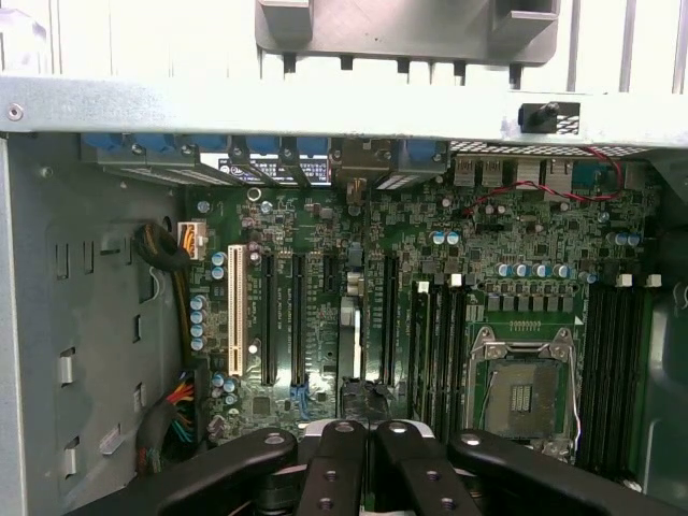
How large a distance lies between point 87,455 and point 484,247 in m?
0.251

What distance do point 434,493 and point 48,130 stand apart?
0.147 metres

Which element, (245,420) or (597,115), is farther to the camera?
(245,420)

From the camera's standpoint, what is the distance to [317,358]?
0.957 ft

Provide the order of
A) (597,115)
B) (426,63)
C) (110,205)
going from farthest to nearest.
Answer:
(426,63)
(110,205)
(597,115)

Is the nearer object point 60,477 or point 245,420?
point 60,477

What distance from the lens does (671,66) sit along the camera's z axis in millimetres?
300

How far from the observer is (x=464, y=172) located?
0.876 ft

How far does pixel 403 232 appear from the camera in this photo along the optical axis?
0.286 meters

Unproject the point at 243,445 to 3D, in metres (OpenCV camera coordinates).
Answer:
(-0.023, 0.042, 0.096)

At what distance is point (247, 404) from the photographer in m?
0.294

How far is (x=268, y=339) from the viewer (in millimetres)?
288

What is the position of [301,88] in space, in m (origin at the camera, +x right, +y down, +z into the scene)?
(-0.013, -0.054, 0.130)

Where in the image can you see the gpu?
[348,355]

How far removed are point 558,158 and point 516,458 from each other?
0.695ft

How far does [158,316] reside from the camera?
0.840 ft

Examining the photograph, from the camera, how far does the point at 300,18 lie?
26.4cm
